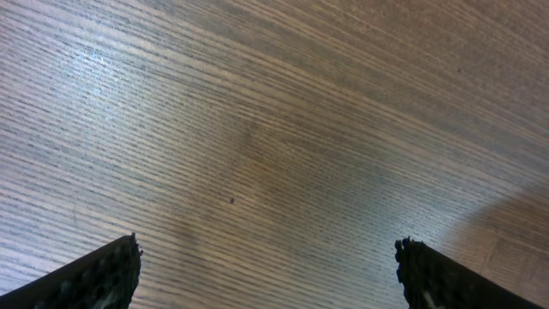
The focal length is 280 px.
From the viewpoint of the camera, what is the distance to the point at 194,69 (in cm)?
12.7

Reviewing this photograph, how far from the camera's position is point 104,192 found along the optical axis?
12.4cm

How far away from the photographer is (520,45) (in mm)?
162

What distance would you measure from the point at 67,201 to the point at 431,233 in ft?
0.616

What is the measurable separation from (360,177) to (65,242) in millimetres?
143

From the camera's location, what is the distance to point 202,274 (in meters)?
0.135

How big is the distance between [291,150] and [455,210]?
0.351 ft

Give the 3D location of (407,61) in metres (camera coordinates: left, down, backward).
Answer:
(-0.071, -0.051, -0.149)

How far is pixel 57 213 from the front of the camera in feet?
0.394

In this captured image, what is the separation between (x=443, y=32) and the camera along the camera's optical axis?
0.498 feet

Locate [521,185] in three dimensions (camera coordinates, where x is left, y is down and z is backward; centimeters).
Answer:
(-15.2, 1.9, -17.1)

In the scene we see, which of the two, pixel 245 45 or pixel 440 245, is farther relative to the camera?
pixel 440 245

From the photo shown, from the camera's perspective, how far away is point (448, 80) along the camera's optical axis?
0.507ft

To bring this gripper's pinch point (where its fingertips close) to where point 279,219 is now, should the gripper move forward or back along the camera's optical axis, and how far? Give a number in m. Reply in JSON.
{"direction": "forward", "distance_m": 0.046}

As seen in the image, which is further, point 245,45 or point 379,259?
point 379,259

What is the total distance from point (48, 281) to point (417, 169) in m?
0.161

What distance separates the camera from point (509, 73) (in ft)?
0.533

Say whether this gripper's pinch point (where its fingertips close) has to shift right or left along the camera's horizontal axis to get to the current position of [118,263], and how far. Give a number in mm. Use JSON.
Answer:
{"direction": "left", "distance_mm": 47}

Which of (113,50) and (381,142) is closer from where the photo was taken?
(113,50)

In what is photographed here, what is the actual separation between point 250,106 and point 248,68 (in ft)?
0.058

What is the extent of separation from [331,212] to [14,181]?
14.4cm

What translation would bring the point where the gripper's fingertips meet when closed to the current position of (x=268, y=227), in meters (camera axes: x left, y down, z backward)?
(0.002, 0.002, -0.045)

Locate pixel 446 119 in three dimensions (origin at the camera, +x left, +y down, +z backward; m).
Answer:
(-0.097, -0.020, -0.156)

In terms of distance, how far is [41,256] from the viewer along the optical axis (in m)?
0.120

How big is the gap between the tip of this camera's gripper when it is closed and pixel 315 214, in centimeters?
5.4
